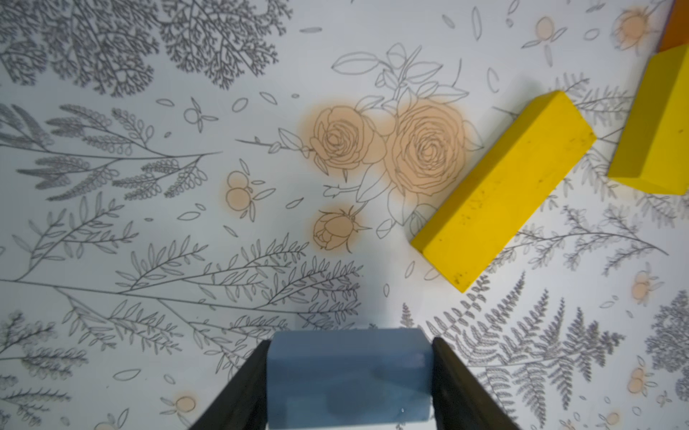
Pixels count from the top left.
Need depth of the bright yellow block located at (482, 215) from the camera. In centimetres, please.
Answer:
10.8 centimetres.
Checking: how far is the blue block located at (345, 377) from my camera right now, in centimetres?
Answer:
8.3 centimetres.
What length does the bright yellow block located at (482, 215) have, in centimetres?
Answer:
9.0 centimetres.
